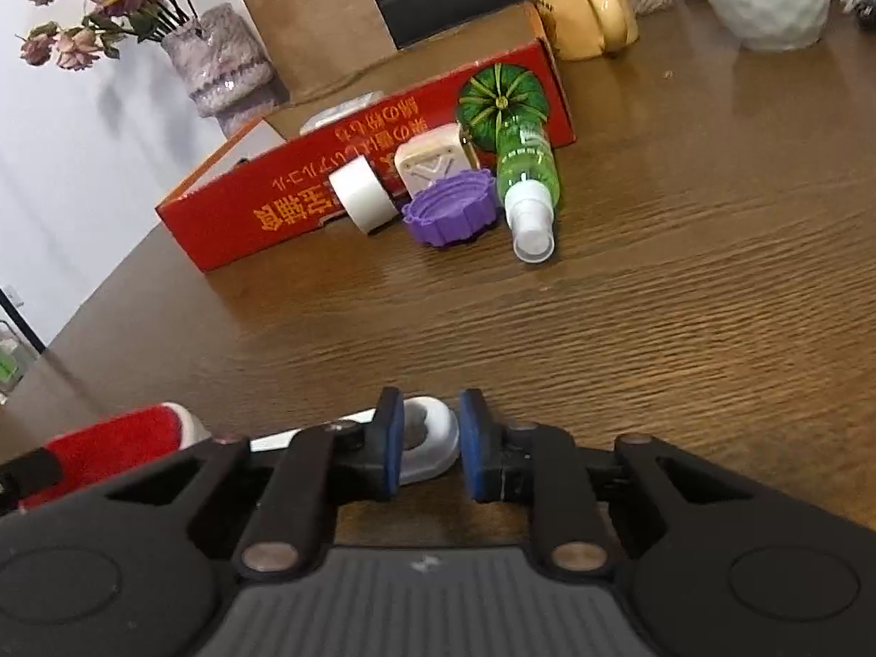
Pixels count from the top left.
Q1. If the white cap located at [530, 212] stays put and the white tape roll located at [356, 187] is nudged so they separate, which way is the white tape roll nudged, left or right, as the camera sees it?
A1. Left

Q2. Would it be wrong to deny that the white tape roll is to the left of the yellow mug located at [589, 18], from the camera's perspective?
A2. Yes

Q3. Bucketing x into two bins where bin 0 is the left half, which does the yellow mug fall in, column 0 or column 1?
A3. Column 1

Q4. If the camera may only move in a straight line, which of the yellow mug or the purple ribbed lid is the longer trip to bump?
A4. The yellow mug

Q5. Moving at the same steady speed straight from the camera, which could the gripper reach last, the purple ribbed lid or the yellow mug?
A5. The yellow mug

